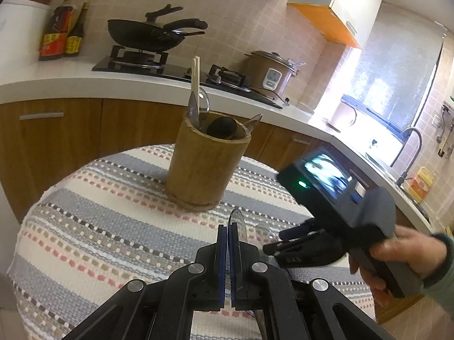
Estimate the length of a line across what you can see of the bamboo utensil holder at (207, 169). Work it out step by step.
Actual size ≈ 8.7 cm
Edge pixels: (174, 147), (231, 175)
Size in the image = √((231 - 174)² + (175 - 147)²) = 64 px
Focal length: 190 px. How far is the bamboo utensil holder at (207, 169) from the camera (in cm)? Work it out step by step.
Distance from the camera = focal length · actual size / size in the image = 190 · 8.7 / 64 = 25.8 cm
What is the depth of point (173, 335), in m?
0.04
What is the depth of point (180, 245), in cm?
23.6
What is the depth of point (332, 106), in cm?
139.1
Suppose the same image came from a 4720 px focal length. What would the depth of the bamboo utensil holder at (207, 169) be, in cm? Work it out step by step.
Distance from the camera = focal length · actual size / size in the image = 4720 · 8.7 / 64 = 641.6 cm
